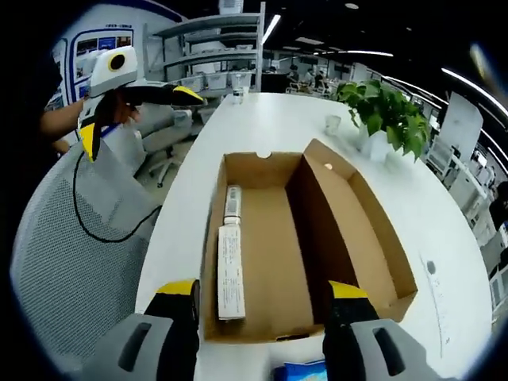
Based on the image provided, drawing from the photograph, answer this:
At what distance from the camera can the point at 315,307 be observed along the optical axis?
196 millimetres

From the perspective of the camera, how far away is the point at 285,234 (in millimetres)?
283

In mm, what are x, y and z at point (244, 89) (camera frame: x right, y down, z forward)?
(-131, -896, 1079)

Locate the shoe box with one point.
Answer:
(273,262)

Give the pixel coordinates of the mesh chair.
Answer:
[74,262]

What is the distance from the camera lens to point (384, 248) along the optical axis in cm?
24.1

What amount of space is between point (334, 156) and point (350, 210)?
130mm

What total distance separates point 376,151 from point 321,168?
0.37 m

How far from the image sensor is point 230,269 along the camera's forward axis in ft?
0.57

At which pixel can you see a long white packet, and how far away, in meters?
(230, 270), 0.173 meters

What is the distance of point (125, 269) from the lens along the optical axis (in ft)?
0.65

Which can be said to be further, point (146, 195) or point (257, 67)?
point (257, 67)

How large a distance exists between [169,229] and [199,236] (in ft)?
0.22

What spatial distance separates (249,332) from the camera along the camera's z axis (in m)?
0.17

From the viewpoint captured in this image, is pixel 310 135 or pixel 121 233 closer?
pixel 121 233

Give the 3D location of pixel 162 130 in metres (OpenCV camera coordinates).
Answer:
(-1.066, -0.794, 1.446)

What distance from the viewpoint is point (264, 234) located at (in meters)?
0.28

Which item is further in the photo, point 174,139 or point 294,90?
point 294,90

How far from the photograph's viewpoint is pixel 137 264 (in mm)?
226

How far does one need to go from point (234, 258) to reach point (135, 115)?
0.831 ft
